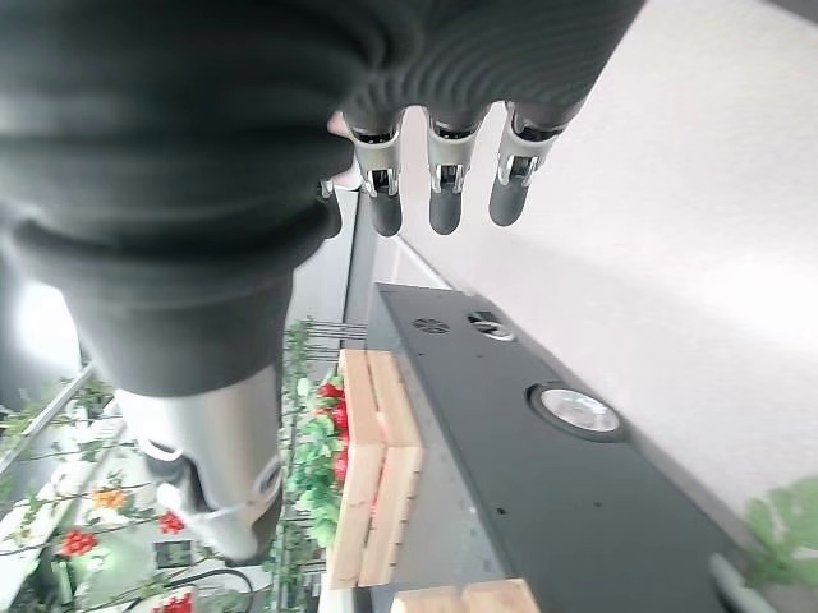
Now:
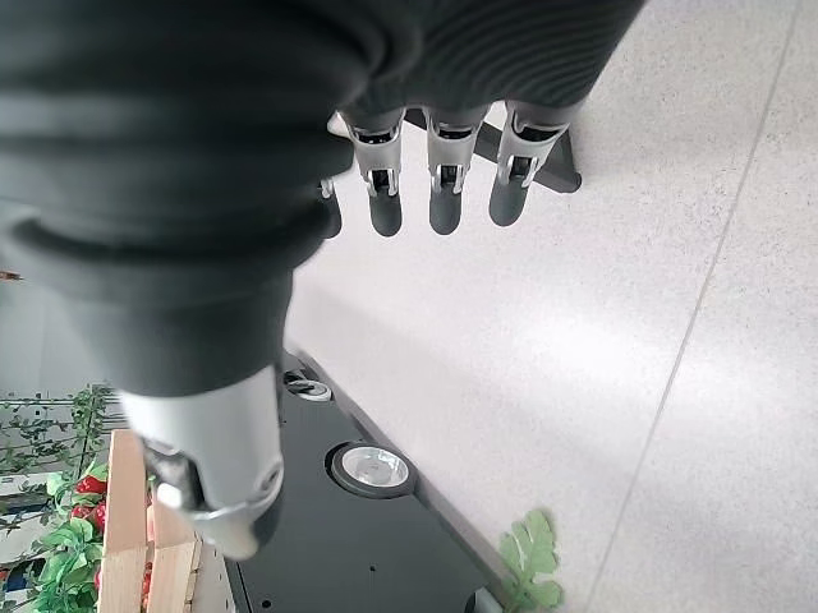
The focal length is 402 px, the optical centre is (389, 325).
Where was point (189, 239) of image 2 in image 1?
on the gripper
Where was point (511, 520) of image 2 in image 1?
[767, 486]
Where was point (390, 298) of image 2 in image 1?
[598, 232]
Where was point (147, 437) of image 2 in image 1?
on the gripper
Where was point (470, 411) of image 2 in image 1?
[715, 360]
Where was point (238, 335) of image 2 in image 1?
on the gripper
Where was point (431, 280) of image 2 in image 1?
[664, 206]
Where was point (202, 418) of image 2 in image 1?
on the gripper
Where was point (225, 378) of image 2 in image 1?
on the gripper
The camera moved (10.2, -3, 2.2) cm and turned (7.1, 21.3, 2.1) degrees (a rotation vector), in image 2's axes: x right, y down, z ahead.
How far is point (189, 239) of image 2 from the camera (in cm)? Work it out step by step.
In image 1: it moves with the camera, so can't triangulate
Estimated depth ≈ 5.2 cm
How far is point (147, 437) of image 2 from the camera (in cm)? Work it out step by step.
In image 1: it moves with the camera, so can't triangulate
Estimated depth ≈ 6.2 cm
